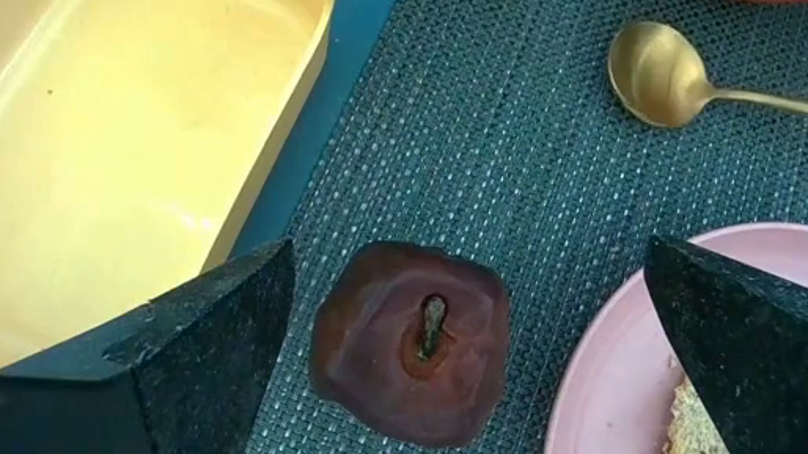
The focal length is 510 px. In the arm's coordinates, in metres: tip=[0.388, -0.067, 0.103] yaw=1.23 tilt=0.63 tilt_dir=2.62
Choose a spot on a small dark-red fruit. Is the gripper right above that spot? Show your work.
Small dark-red fruit: pixel (414, 341)
Spot straight below the gripper: (451, 276)
Gap right in the picture: about -0.011 m
Gap up in the picture: about -0.018 m
Picture right, in the arm's axes = (cos(yaw), sin(yaw)) = (cos(1.23), sin(1.23)) = (0.334, 0.942)
Picture up, in the arm's axes = (-sin(yaw), cos(yaw)) = (-0.942, 0.334)
Move = gap right * picture right + gap up * picture up = -0.011 * (0.334, 0.942) + (-0.018) * (-0.942, 0.334) = (0.013, -0.016) m
Goal = tip + move = (0.388, -0.067) + (0.013, -0.016) = (0.401, -0.083) m
Distance to move = sqrt(0.013^2 + (-0.016)^2) = 0.021 m
Lined up (within 0.02 m)? 0.021 >= 0.02, so no
